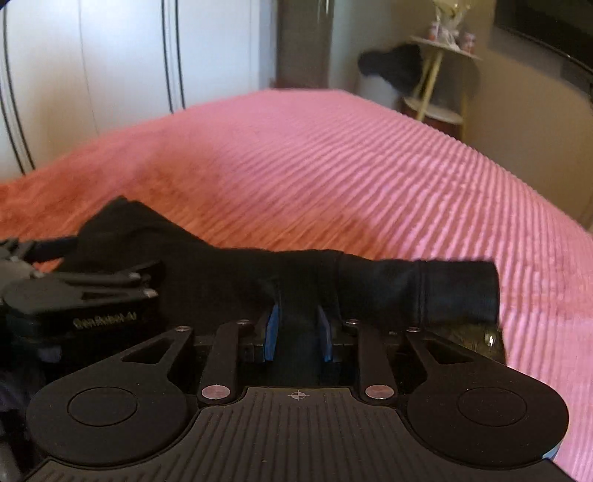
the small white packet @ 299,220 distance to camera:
No small white packet in this image
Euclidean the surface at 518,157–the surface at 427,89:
71.8 cm
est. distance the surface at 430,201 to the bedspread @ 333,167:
12.7 cm
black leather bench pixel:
Not found
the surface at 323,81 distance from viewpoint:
234.4 cm
